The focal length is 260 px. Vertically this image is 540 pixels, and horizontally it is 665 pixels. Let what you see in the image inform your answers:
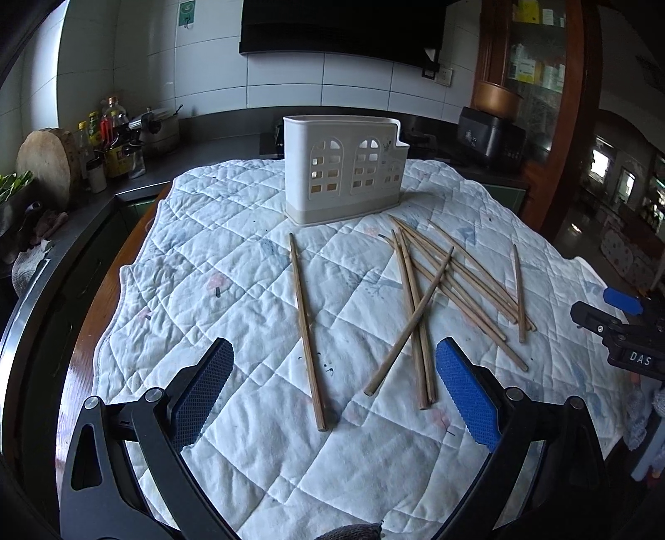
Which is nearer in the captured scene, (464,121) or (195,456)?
(195,456)

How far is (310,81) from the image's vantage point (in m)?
0.91

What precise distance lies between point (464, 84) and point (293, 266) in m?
1.48

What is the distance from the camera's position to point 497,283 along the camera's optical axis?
11.21 inches

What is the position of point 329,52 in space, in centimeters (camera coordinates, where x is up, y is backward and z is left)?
(94.7, -82.5, 2.7)

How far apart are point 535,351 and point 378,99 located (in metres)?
1.22

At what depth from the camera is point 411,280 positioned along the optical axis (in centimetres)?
26.9

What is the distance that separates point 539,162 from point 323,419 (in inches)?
51.94

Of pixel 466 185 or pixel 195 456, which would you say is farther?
pixel 466 185

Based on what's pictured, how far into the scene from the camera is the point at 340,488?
121 millimetres

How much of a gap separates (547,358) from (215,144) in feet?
3.71

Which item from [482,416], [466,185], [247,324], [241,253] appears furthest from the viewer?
[466,185]

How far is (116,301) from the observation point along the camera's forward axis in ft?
0.74

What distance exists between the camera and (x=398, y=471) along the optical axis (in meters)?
0.13

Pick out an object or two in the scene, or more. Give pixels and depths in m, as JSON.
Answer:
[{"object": "holder", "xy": [342, 167], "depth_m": 0.319}, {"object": "quilt-covered desk", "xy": [232, 291], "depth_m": 0.250}]

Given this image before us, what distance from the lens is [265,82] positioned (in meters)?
0.86

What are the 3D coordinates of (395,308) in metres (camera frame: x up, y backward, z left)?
(-0.039, -0.246, -0.058)

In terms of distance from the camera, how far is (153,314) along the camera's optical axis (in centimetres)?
21.5
